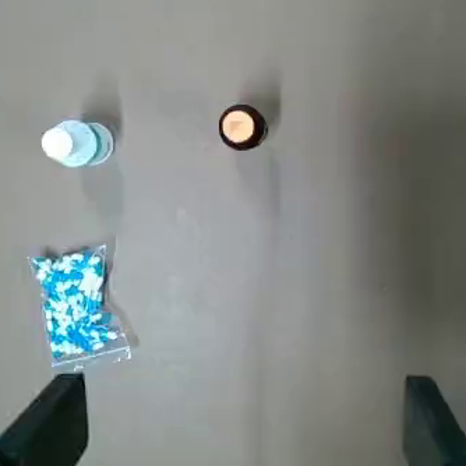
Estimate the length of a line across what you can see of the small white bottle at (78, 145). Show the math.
Real span ~ 4.5 cm
Edges: (78, 120), (78, 166)
Span in the image = 166 - 120 = 46 px
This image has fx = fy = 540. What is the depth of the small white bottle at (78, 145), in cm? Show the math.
Depth = focal length * real span / span in the image = 540 * 4.5 / 46 = 52.8 cm
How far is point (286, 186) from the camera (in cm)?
59.9
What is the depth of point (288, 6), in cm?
57.7
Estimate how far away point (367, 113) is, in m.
0.588
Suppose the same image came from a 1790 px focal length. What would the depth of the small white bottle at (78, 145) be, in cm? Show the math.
Depth = focal length * real span / span in the image = 1790 * 4.5 / 46 = 175.1 cm
